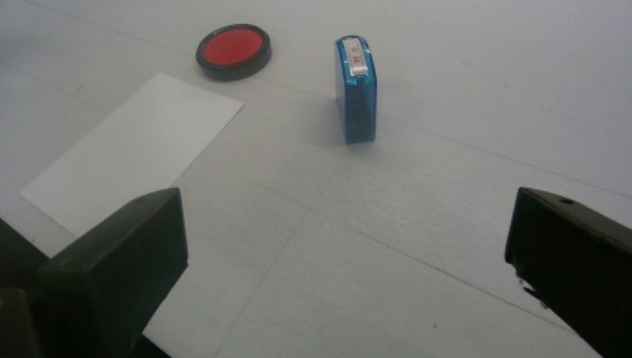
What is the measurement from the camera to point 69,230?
8.60 inches

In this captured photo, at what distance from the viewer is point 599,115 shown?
0.733ft

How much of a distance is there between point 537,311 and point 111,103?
1.142ft

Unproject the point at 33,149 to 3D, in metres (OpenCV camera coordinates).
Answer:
(-0.234, -0.024, 0.267)

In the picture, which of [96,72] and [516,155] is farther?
[96,72]

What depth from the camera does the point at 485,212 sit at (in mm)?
193

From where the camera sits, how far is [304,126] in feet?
0.812

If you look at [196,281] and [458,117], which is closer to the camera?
[196,281]

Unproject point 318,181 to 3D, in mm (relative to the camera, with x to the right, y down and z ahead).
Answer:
(2, 2, 218)

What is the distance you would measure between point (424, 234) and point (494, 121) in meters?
0.106

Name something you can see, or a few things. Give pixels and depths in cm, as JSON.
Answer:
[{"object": "blue stamp", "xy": [356, 88], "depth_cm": 19.4}]

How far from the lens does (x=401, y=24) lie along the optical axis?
12.07 inches

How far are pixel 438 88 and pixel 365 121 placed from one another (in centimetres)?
8.1

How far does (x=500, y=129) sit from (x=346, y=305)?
161 mm

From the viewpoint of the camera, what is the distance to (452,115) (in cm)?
23.7

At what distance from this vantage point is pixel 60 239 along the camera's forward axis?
0.707ft

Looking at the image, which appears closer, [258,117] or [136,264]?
[136,264]

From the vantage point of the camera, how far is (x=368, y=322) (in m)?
0.167
